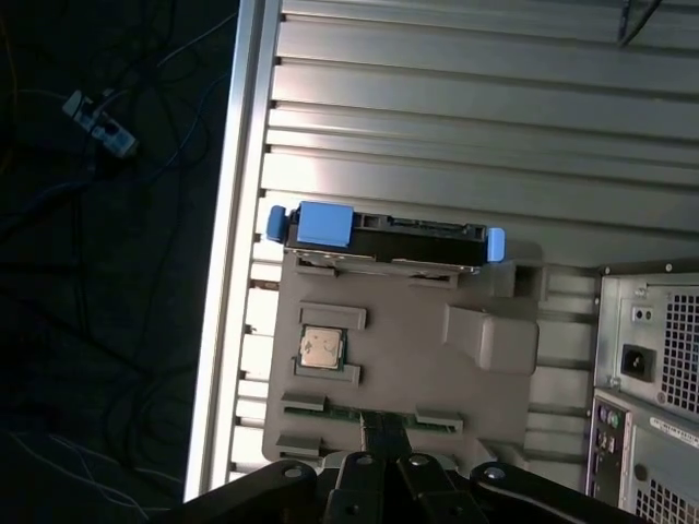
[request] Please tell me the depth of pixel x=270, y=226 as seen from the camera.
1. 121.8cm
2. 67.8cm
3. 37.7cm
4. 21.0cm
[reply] 4
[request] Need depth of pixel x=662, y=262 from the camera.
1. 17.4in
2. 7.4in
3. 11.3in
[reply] 3
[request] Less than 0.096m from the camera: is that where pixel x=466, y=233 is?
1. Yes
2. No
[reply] 2
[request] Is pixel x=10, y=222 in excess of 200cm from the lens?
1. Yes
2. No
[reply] 2
